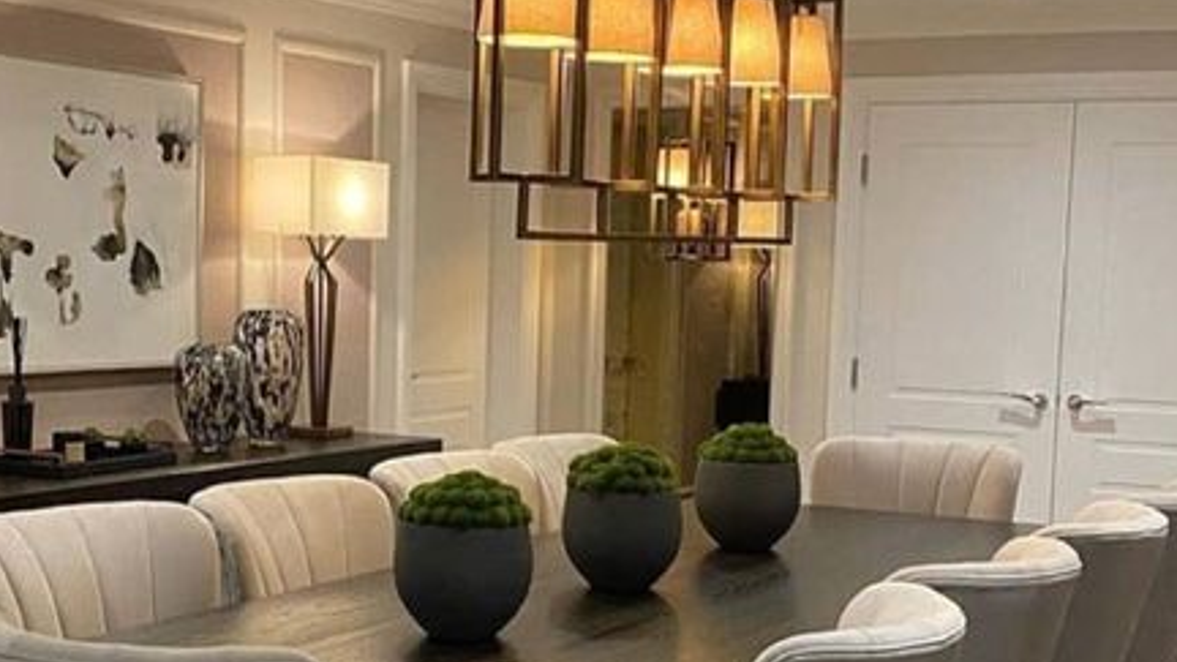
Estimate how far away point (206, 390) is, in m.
5.848
